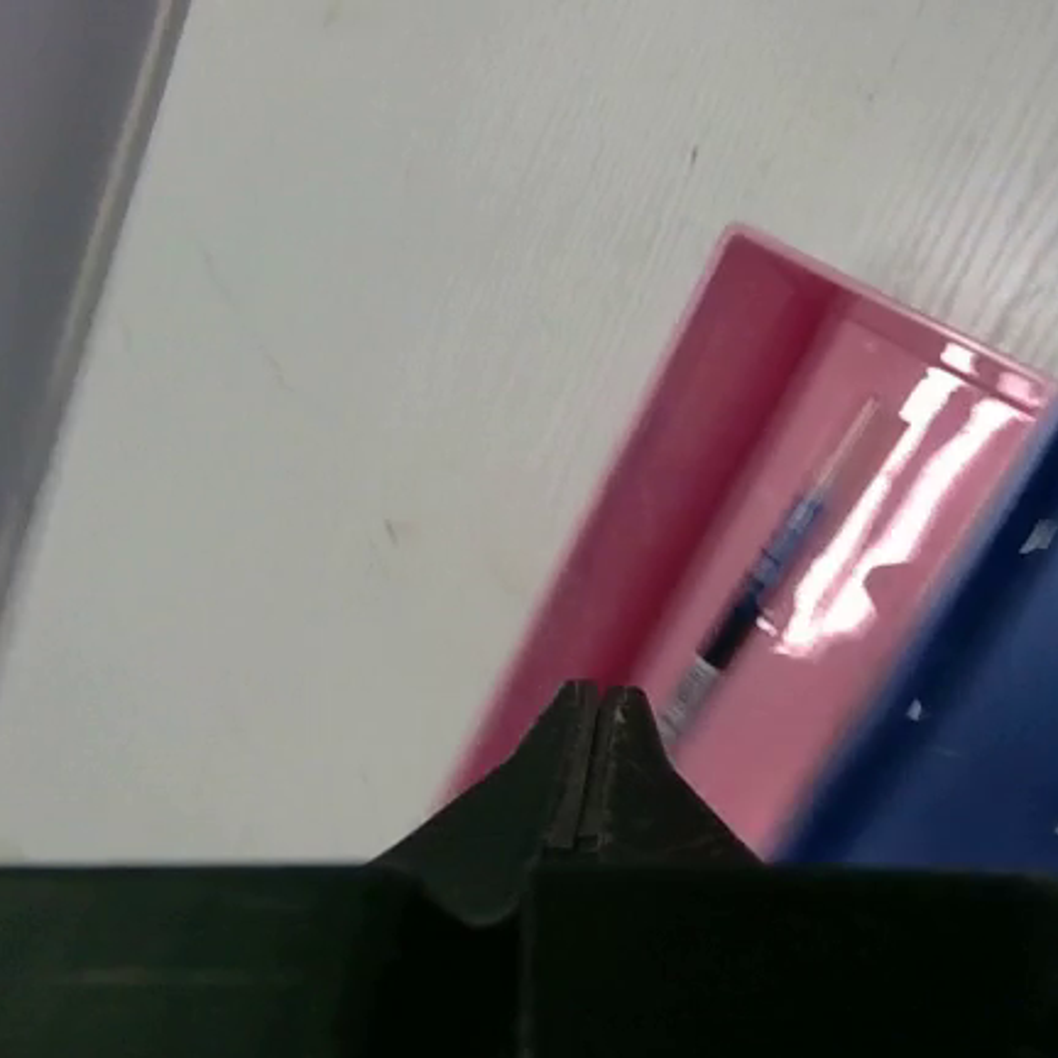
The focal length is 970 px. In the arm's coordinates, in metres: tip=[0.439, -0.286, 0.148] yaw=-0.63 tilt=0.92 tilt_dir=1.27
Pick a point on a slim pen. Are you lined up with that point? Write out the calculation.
Slim pen: pixel (760, 591)
Where the gripper would land if lowered vertically: (803, 644)
Offset right in the image ≈ -0.012 m
Offset up in the image ≈ 0.015 m
Image right, in the arm's axes = (cos(yaw), sin(yaw)) = (cos(-0.63), sin(-0.63)) = (0.808, -0.589)
Image up, in the arm's axes = (-sin(yaw), cos(yaw)) = (0.589, 0.808)
Move = offset right × image right + offset up × image up = -0.012 × (0.808, -0.589) + 0.015 × (0.589, 0.808) = (-0.001, 0.019) m
New position = tip + move = (0.439, -0.286) + (-0.001, 0.019) = (0.438, -0.267) m
Distance to move = √((-0.001)² + 0.019²) = 0.019 m
Lined up (within 0.02 m)? 0.019 < 0.02, so yes
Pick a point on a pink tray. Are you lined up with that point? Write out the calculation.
Pink tray: pixel (657, 491)
Where the gripper would land if lowered vertically: (803, 644)
Offset right in the image ≈ -0.028 m
Offset up in the image ≈ 0.040 m
Image right, in the arm's axes = (cos(yaw), sin(yaw)) = (cos(-0.63), sin(-0.63)) = (0.808, -0.589)
Image up, in the arm's axes = (-sin(yaw), cos(yaw)) = (0.589, 0.808)
Move = offset right × image right + offset up × image up = -0.028 × (0.808, -0.589) + 0.040 × (0.589, 0.808) = (0.001, 0.049) m
New position = tip + move = (0.439, -0.286) + (0.001, 0.049) = (0.440, -0.237) m
Distance to move = √(0.001² + 0.049²) = 0.049 m
Lined up (within 0.02 m)? 0.049 ≥ 0.02, so no
